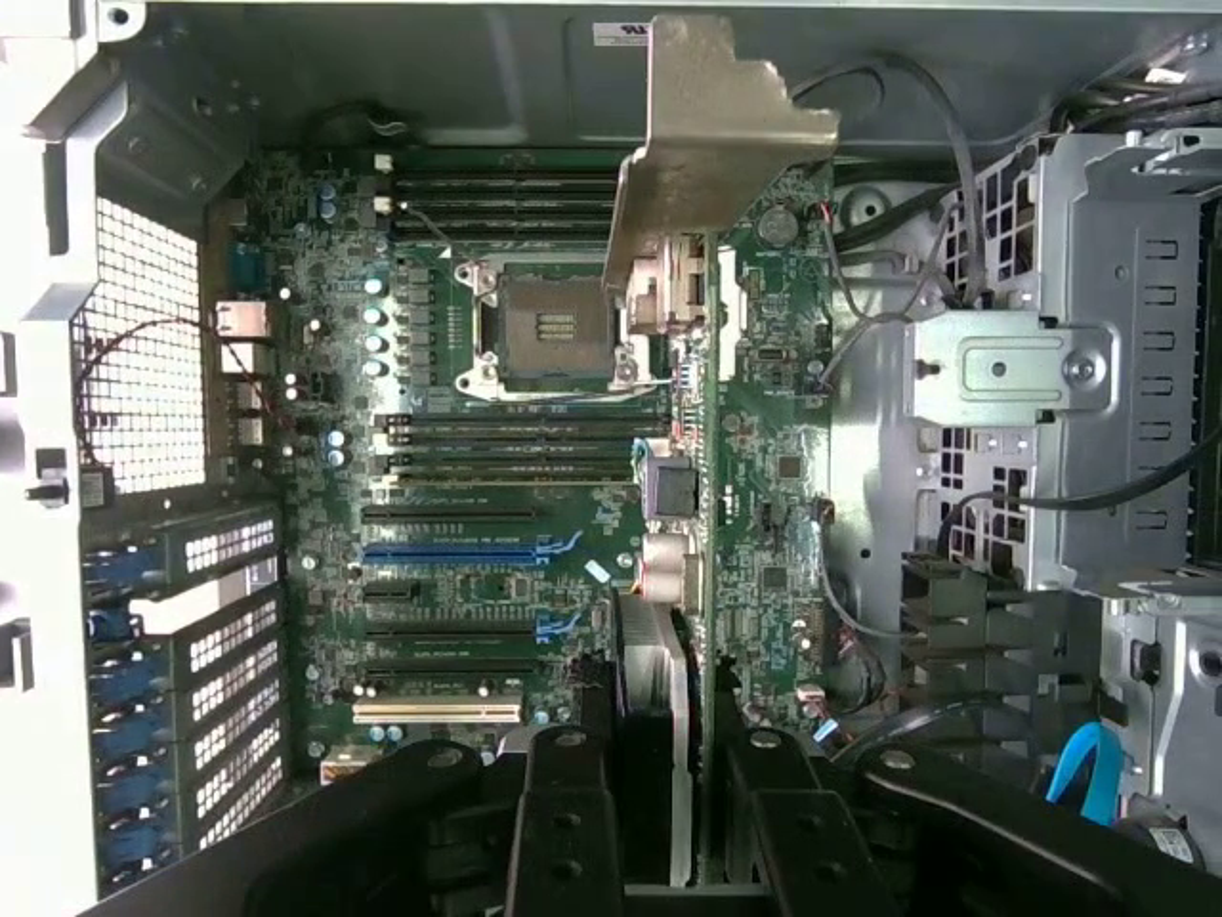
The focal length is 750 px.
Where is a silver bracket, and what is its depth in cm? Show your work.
Pixel: (986, 367)
Edge pixels: (911, 368), (1112, 368)
Apparent size = 1112 - 911 = 201 px
True size ≈ 8.8 cm
Distance = focal length × true size / apparent size = 750 × 8.8 / 201 = 32.8 cm
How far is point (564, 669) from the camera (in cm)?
39.6
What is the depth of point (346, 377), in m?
0.39
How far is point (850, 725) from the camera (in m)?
0.40
